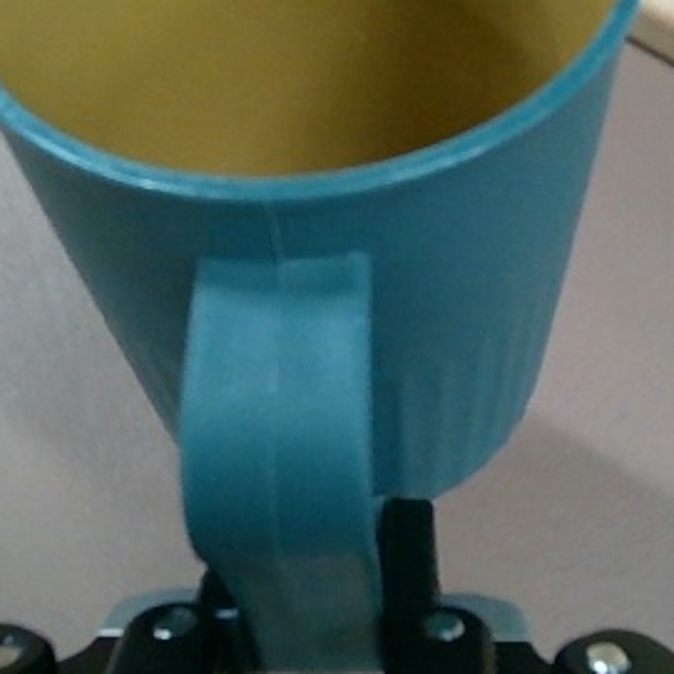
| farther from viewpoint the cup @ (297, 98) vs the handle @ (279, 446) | The cup. |
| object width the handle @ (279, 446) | 1.8 cm. |
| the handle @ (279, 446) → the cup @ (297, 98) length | 10.0 cm. |
